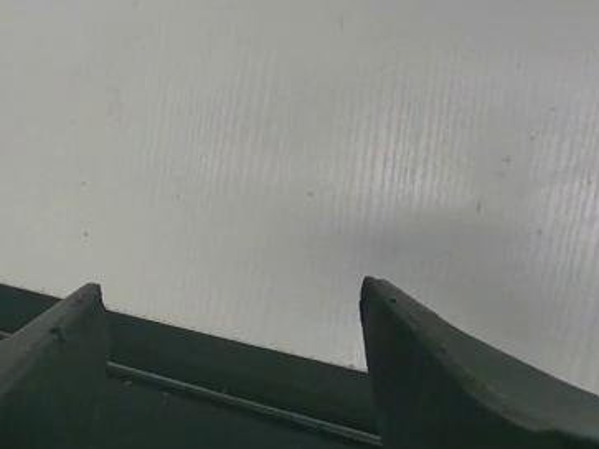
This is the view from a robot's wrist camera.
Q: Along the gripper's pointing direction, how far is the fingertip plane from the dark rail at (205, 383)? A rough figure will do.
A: about 7 centimeters
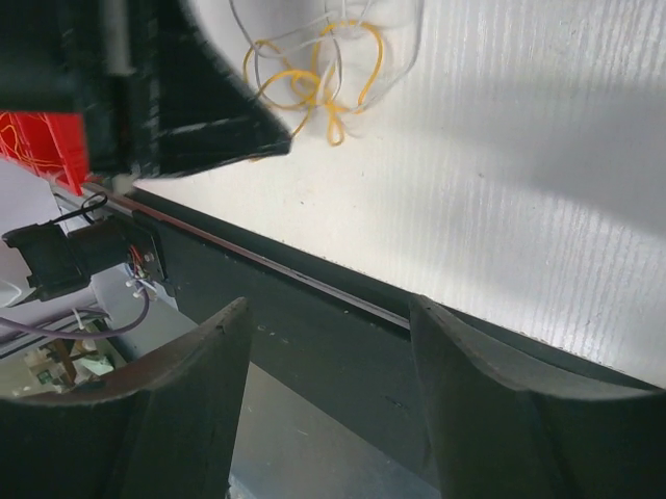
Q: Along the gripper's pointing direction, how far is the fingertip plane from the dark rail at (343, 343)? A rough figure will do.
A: about 7 centimeters
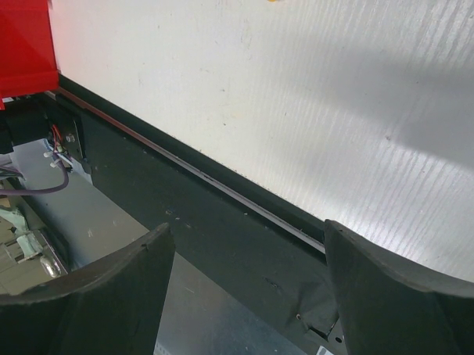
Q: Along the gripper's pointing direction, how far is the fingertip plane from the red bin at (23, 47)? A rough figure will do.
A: about 29 centimeters
